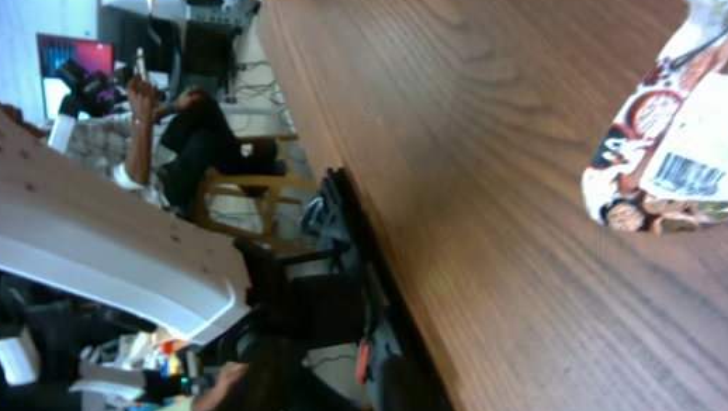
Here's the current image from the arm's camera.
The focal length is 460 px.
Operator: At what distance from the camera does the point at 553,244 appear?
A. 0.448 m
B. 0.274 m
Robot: B
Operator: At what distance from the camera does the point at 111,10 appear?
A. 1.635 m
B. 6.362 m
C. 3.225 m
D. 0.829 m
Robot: C
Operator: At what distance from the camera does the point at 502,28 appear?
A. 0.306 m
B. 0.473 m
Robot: A
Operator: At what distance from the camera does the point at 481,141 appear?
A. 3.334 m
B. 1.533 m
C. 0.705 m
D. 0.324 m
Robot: D
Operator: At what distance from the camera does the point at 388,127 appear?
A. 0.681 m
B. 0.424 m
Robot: B
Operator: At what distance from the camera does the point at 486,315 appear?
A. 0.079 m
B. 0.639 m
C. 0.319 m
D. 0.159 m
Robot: C
